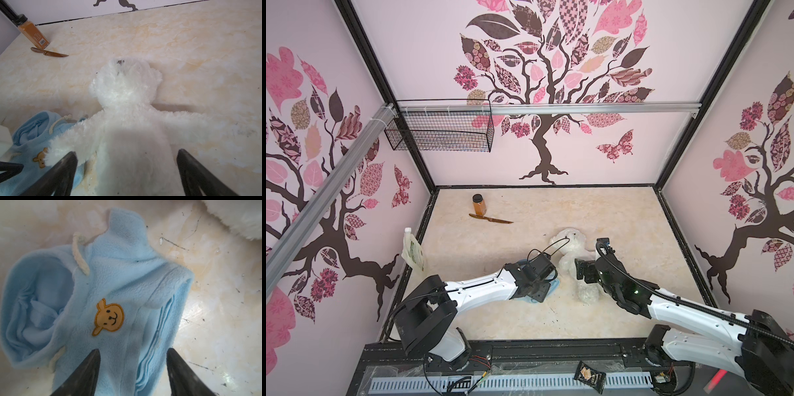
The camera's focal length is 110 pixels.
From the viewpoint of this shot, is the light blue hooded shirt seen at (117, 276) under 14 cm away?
yes

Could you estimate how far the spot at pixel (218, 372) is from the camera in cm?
approx. 13.5 cm

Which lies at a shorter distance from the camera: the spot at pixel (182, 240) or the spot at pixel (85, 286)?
the spot at pixel (85, 286)

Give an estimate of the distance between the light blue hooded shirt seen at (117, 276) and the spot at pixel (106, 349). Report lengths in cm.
approx. 7.2 cm

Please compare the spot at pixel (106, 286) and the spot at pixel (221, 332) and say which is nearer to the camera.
the spot at pixel (106, 286)

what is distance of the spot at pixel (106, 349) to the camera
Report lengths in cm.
approx. 11.7 cm

